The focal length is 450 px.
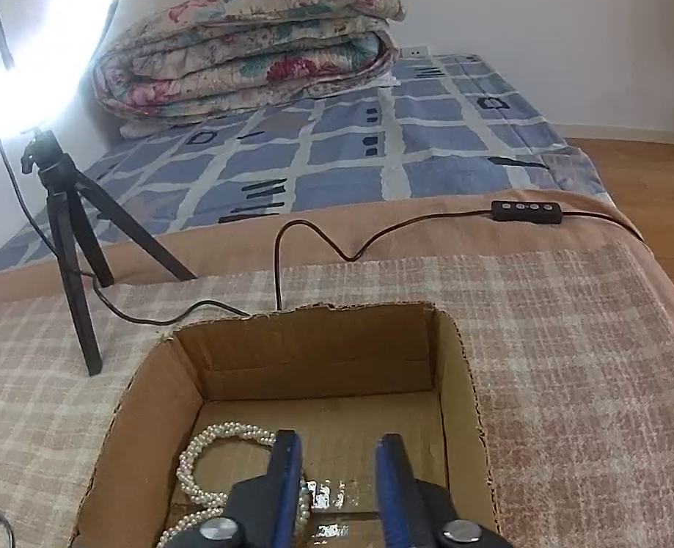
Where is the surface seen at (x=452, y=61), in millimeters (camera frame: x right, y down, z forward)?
(335, -628, 1187)

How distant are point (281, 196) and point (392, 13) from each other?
1.904ft

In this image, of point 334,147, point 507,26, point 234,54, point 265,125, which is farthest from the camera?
point 507,26

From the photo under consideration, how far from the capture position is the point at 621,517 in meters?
0.167

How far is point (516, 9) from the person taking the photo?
3.903ft

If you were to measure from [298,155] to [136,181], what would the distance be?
30.4 centimetres

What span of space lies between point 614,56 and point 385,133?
1.140 m

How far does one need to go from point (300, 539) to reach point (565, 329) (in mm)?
217

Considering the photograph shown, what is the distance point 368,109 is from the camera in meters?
0.831

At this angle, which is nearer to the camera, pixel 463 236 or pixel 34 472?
pixel 34 472

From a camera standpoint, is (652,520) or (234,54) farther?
(234,54)

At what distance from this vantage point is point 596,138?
1.390 m

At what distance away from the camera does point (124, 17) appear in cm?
111.3

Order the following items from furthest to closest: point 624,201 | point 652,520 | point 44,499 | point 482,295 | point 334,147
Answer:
point 624,201 > point 334,147 > point 482,295 > point 44,499 > point 652,520

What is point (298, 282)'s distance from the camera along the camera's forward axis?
378mm

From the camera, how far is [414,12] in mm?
1250

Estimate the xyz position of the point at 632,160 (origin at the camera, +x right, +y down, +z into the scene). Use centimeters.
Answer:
(96.5, -40.1, 122.4)

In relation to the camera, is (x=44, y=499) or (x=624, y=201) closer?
(x=44, y=499)

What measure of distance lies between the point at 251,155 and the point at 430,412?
1.950ft

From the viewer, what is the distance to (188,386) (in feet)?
0.868

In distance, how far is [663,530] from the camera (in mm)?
152

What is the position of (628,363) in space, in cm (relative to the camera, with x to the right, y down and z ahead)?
(18.9, 5.2, 24.3)

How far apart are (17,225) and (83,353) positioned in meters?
0.636
